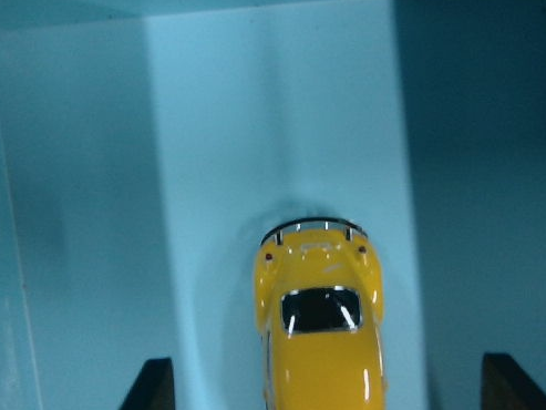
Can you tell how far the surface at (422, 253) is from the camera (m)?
0.210 meters
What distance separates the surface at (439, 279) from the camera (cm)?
21.2 centimeters
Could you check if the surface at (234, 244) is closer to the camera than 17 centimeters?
no
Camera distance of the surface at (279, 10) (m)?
0.198 meters
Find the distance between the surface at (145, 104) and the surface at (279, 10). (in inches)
2.5 inches
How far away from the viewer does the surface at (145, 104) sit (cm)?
20.3 centimeters
